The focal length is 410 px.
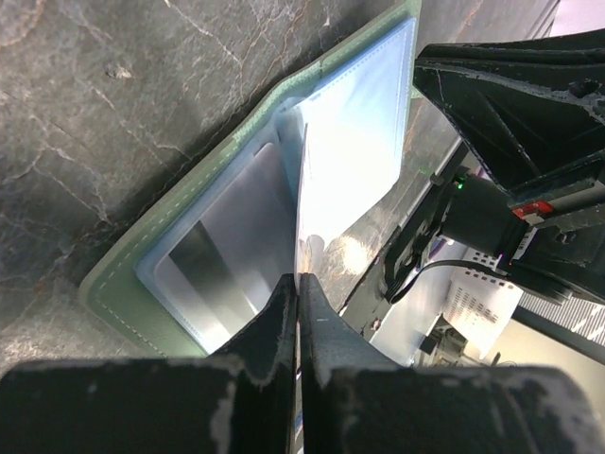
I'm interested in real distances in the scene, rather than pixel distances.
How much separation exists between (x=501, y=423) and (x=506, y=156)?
198 mm

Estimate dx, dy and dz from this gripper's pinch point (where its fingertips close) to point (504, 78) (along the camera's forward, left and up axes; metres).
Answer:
(0.020, -0.086, 0.081)

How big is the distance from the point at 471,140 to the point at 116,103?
6.69 inches

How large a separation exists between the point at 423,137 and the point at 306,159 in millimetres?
166

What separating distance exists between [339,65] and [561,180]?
110mm

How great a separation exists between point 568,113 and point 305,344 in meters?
0.153

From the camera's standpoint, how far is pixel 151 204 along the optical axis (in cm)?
11.1

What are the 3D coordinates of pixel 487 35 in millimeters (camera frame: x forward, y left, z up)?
(299, -136, 141)

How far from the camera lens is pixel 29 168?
8.2 centimetres

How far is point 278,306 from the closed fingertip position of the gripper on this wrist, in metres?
0.044

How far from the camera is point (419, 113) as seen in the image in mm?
251

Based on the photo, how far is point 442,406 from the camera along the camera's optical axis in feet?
0.102

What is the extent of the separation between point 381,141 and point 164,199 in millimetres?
103

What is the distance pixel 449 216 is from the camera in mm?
358

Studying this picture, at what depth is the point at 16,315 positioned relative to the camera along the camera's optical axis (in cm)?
9.3

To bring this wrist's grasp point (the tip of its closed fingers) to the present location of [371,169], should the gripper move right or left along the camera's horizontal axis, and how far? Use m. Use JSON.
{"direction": "right", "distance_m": 0.032}

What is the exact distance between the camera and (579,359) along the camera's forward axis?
160.70 inches

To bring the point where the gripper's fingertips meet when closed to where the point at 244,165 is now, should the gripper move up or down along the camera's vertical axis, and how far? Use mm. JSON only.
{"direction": "up", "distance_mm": 37}

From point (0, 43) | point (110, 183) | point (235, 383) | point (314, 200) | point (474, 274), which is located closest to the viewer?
point (235, 383)

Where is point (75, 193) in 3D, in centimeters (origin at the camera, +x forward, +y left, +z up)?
(9.2, 5.1, 0.8)

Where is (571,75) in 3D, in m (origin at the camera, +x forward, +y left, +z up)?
(0.155, -0.103, 0.058)

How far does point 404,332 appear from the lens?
1.813 feet

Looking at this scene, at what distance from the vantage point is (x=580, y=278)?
0.294m

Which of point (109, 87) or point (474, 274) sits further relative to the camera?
point (474, 274)

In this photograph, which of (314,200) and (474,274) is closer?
(314,200)

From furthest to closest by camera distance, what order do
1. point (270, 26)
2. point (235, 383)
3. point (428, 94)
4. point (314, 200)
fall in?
point (428, 94), point (314, 200), point (270, 26), point (235, 383)

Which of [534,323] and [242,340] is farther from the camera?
[534,323]
